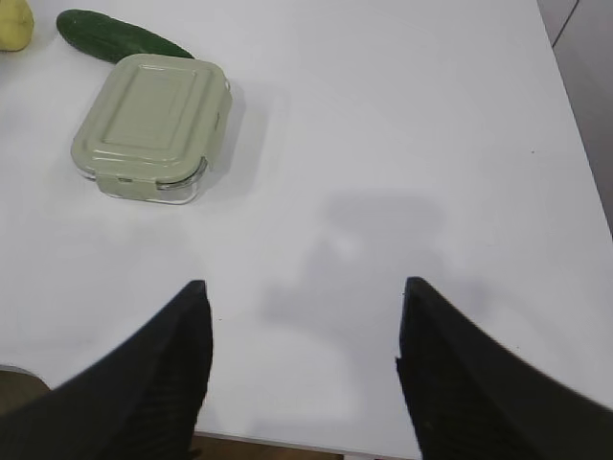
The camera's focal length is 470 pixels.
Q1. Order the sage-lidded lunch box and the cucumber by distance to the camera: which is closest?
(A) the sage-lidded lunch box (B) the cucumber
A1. (A)

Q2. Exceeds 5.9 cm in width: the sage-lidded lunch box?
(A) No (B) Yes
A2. (B)

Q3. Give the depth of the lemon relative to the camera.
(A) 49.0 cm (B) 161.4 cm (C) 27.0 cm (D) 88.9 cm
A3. (A)

